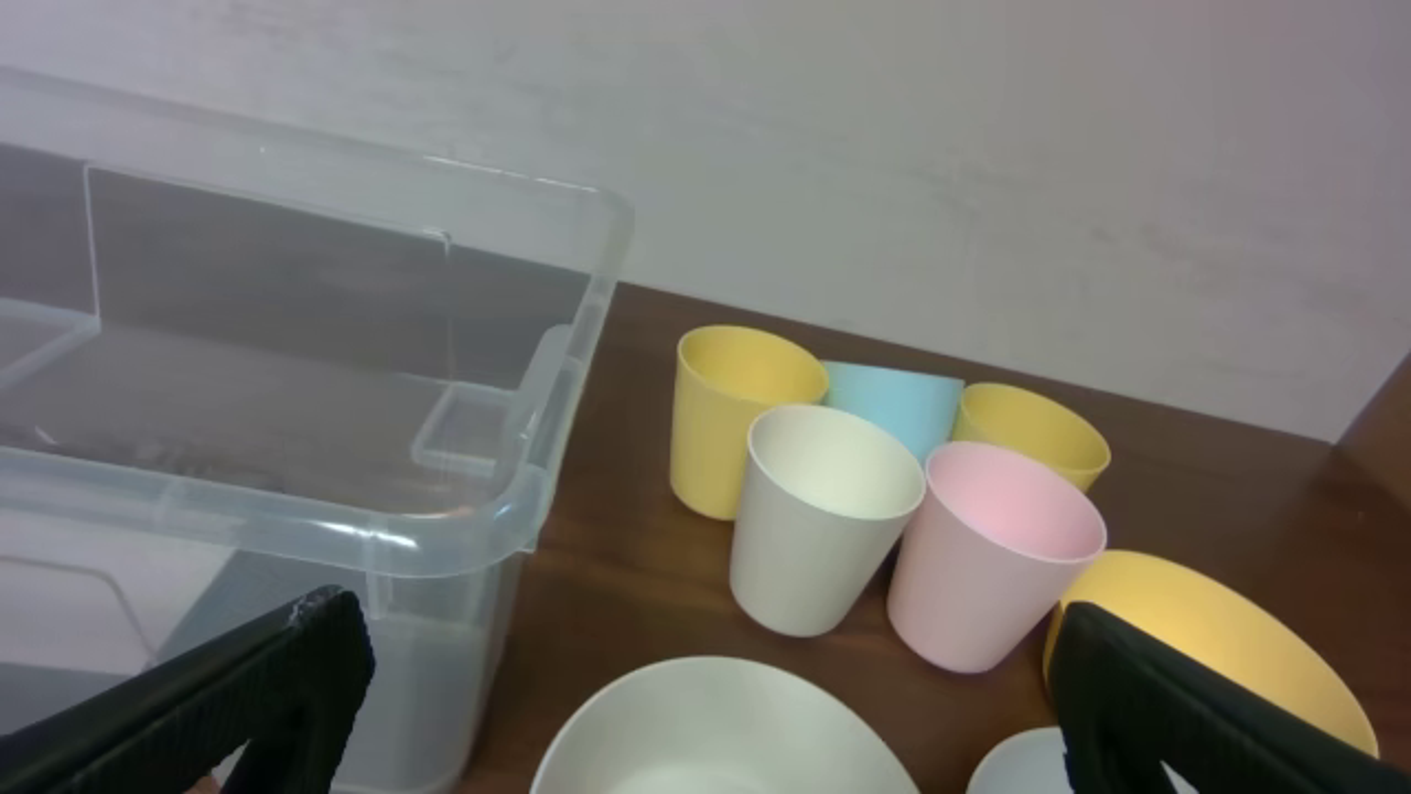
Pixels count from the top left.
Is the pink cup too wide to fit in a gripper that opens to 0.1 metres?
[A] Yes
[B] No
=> [B]
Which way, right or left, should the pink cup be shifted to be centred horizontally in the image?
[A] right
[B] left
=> [B]
